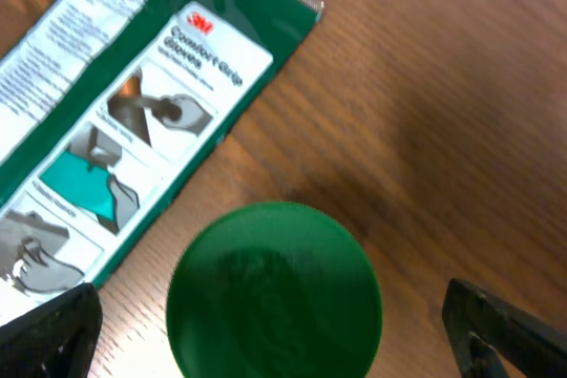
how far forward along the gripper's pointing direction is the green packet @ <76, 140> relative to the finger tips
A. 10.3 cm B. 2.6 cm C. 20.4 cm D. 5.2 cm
A
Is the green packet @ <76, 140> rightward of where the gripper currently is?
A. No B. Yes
A
